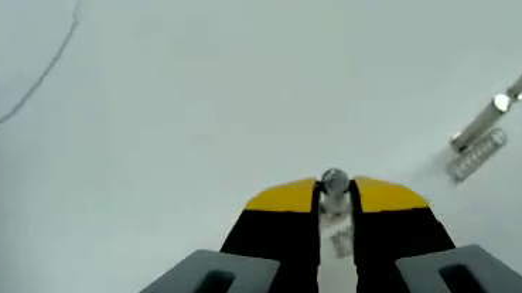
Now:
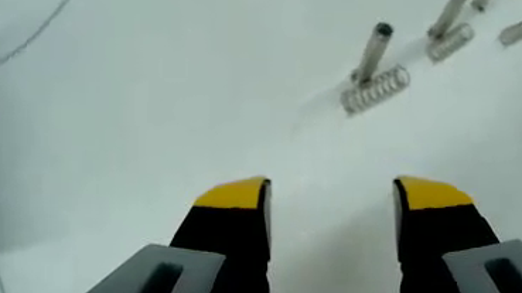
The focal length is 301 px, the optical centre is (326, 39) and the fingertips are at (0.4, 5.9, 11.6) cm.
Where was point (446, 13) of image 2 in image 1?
[476, 125]
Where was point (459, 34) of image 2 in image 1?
[489, 142]
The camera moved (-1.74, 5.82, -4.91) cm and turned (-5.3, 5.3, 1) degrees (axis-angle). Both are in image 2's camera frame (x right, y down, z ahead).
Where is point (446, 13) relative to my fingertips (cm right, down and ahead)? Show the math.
Match in image 1: (476, 125)
Lens distortion: too large to triangulate
Depth by eye ≈ 23.1 cm
Right of the camera ≈ 9.7 cm
Down from the camera ≈ -2.1 cm
Offset = (right, down, depth) - fingertips = (9.7, -2.1, 23.1) - (0.4, 5.9, 11.6) = (9.3, -8.0, 11.5) cm
If I closed now, would that point be between the fingertips? no
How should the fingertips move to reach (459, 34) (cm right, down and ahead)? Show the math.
Match in image 1: (489, 142)
Lens distortion: too large to triangulate
Depth by eye ≈ 25.4 cm
Right of the camera ≈ 12.0 cm
Down from the camera ≈ -0.5 cm
Offset = (right, down, depth) - fingertips = (12.0, -0.5, 25.4) - (0.4, 5.9, 11.6) = (11.6, -6.4, 13.8) cm
If I closed now, would that point be between the fingertips? no
